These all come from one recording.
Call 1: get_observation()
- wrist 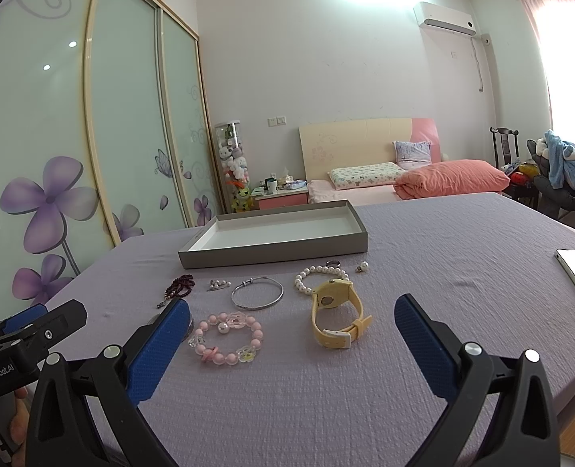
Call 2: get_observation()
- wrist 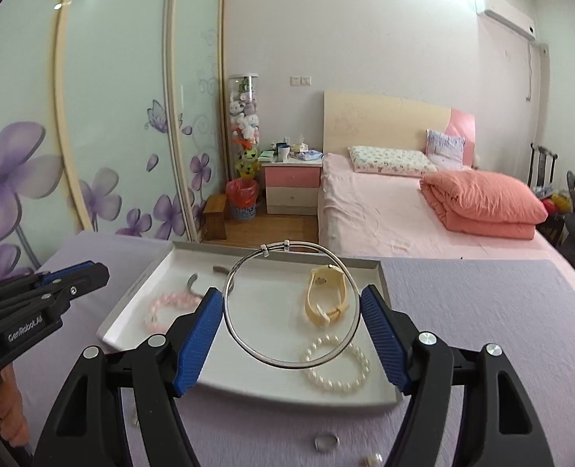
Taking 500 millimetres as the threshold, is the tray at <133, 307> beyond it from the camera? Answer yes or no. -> No
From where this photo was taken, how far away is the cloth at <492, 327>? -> 236 millimetres
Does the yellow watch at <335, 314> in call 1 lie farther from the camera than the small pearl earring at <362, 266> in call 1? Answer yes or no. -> No
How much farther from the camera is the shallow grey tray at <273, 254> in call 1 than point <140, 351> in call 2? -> 327 millimetres
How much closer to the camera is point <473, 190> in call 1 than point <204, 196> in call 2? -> 687 millimetres
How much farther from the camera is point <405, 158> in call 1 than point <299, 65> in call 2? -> 386 millimetres
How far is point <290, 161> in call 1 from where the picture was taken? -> 2397 millimetres
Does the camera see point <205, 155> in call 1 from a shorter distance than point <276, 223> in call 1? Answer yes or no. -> No
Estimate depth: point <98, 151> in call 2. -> 755 millimetres
